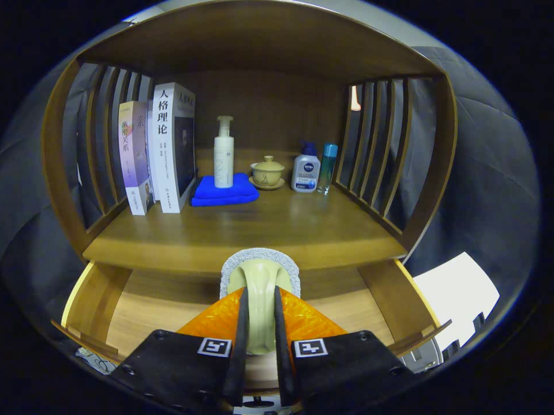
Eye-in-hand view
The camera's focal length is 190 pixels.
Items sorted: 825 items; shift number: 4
(1) Please estimate how far the saucer located at x=274, y=187 lies from the point located at x=260, y=276. Reply in plain English.
Solution: Close to 32.6 centimeters.
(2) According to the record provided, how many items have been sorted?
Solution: 825 items
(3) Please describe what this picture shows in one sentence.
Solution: A gripper with orange and black fingers holds a pale object in front of a wooden shelf unit displaying books, bottles and a lidded bowl, with an open drawer below.
(4) Determine the distance from the spot at pixel x=104, y=200 to the folded blue cloth located at x=225, y=193. Reply in plain English.
Solution: Somewhere around 24.4 centimeters.
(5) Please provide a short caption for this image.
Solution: A gripper working at a wooden shelf unit with an open drawer.
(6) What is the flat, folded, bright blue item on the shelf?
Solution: It appears to be a folded cloth or towel.
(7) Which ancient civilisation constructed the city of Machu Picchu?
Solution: The Inca civilisation
(8) Is the folded blue cloth located at x=225, y=193 located more distant from the camera compared to the point located at x=260, y=276? (yes/no)
Solution: Yes
(9) Identify the one closer to the camera: the small white bottle located at x=306, y=169 or the spot at pixel x=418, y=145. Reply in plain English.
Solution: Going with the spot at pixel x=418, y=145.
